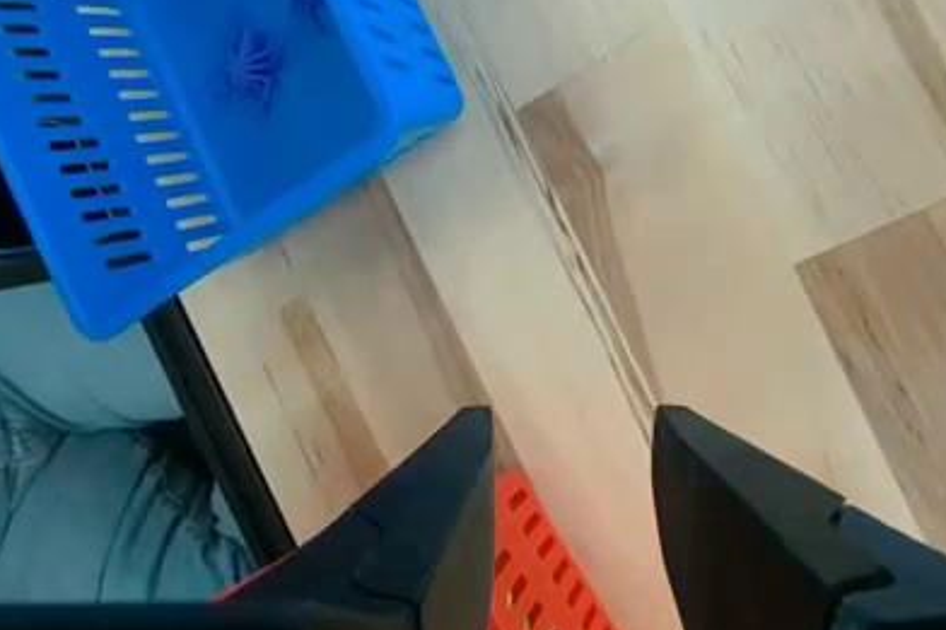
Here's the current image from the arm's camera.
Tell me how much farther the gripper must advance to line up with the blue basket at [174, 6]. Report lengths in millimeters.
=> The approach depth from the fingertips to the blue basket at [174, 6] is about 158 mm.
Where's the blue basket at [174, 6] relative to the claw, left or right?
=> To reach the blue basket at [174, 6], the hand has to go left.
